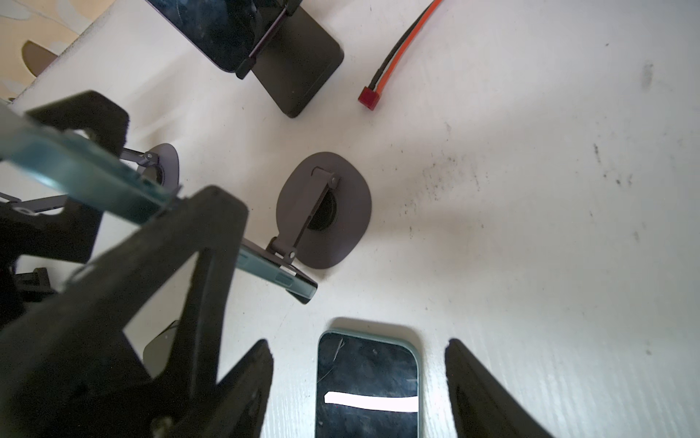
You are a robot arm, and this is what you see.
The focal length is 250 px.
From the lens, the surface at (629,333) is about 5 inches away.
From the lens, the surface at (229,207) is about 3 inches away.
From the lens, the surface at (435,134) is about 7 inches away.
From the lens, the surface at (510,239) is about 6 inches away.
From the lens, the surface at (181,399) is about 3 inches away.
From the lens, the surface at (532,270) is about 5 inches away.
